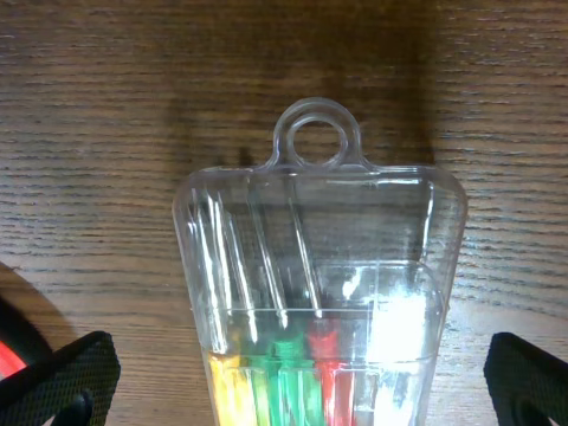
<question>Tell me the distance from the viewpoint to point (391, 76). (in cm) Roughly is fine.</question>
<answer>Approximately 9 centimeters.</answer>
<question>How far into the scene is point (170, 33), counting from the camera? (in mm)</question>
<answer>94 millimeters.</answer>
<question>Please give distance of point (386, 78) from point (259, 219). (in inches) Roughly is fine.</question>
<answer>It comes to 2 inches.</answer>
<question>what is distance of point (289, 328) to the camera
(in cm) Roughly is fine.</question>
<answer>Around 12 centimeters.</answer>
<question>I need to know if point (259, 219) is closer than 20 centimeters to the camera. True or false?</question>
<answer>True.</answer>
